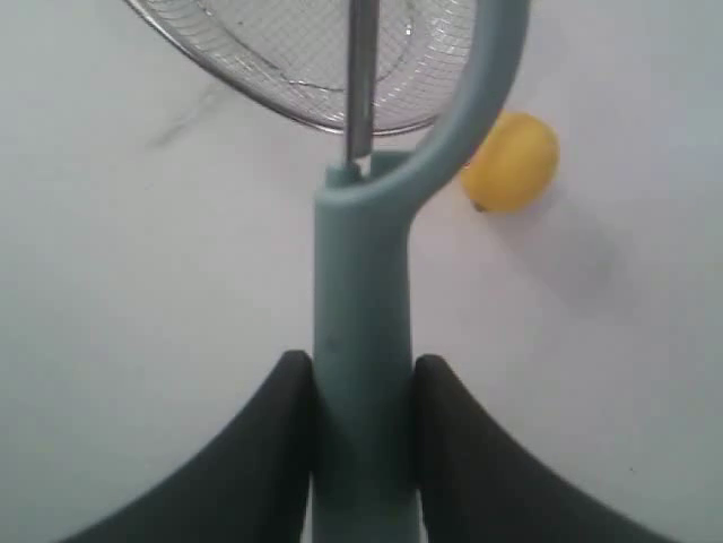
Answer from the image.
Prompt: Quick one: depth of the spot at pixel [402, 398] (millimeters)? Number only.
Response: 105

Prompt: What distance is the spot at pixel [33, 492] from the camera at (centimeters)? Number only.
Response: 30.2

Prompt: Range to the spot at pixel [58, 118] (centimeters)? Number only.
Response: 32.5

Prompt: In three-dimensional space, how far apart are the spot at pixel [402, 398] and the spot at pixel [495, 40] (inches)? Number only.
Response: 2.6

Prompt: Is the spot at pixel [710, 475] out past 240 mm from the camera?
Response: Yes

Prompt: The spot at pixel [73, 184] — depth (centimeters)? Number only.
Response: 32.3

